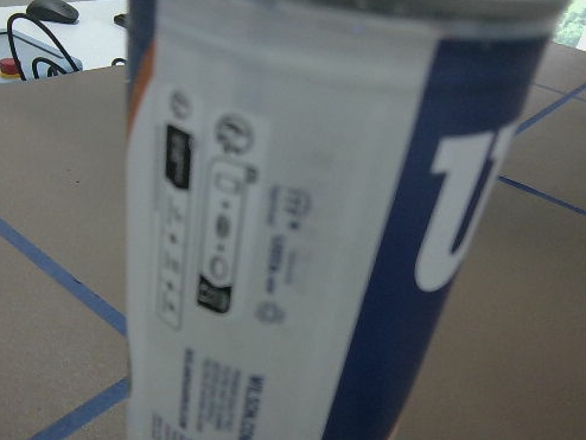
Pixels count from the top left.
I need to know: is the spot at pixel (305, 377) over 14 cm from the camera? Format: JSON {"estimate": false}
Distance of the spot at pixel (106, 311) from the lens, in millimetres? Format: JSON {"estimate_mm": 310}
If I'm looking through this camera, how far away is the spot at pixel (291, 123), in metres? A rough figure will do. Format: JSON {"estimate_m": 0.08}
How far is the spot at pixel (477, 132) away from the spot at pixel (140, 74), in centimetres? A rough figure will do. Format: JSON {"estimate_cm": 6}
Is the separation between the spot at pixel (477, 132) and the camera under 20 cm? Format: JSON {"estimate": true}
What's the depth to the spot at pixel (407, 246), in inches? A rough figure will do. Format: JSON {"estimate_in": 4}
